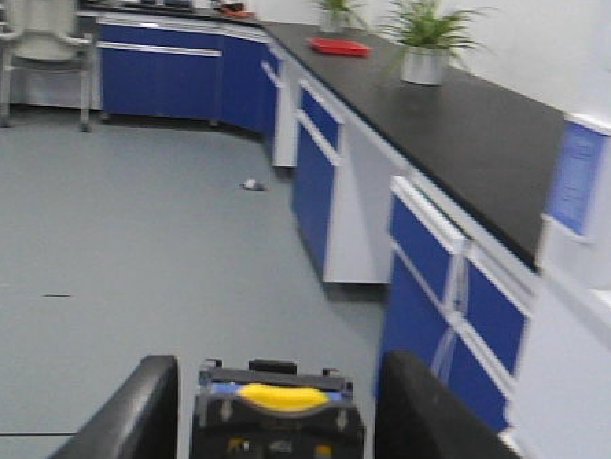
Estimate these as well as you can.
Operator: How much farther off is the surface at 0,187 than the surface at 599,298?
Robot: 8.6 feet
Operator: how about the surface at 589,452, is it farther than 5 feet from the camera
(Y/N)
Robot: N
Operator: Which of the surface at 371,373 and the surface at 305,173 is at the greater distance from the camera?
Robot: the surface at 305,173
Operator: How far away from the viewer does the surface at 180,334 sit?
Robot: 7.2 feet
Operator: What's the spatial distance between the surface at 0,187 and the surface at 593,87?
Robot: 10.4 feet
